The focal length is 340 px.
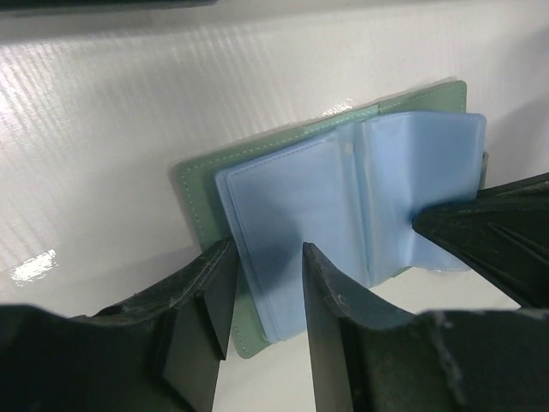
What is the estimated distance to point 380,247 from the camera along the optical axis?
189mm

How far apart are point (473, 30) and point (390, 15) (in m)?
0.057

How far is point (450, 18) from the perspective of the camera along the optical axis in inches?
6.66

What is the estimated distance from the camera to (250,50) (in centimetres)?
13.5

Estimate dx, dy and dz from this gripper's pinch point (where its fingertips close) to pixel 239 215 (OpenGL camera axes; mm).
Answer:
(-11, 12, 2)

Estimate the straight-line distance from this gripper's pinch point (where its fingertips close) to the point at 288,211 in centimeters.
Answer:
1.9

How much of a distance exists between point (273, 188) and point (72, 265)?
0.087m

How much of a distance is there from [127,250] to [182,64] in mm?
77

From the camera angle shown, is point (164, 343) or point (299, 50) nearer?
point (164, 343)

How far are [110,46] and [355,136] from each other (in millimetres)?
109

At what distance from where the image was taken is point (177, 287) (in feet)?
0.292

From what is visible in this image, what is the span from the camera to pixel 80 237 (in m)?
0.129

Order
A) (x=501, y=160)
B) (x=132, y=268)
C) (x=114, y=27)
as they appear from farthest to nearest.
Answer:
(x=501, y=160), (x=132, y=268), (x=114, y=27)

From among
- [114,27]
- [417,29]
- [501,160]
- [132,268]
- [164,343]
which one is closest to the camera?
[164,343]

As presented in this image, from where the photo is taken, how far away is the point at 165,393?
69 mm

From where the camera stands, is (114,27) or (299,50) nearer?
(114,27)

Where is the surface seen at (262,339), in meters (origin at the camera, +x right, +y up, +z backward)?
(-0.007, -0.072, -0.179)

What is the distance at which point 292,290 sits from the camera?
0.172 metres

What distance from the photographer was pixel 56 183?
0.397ft

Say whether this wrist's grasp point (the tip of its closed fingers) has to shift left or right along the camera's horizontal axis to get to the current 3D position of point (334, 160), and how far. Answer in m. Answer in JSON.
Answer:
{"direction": "right", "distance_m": 0.032}

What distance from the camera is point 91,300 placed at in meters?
0.138

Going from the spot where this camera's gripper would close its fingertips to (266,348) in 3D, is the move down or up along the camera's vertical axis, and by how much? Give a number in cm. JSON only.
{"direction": "down", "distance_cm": 6.2}

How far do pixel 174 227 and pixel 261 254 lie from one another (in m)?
0.042

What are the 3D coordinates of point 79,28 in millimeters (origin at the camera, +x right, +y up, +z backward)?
(-65, 58, -111)

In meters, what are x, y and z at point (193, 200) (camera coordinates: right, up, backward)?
(-0.035, 0.002, -0.143)

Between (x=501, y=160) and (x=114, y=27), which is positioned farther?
(x=501, y=160)

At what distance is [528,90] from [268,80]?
178 millimetres
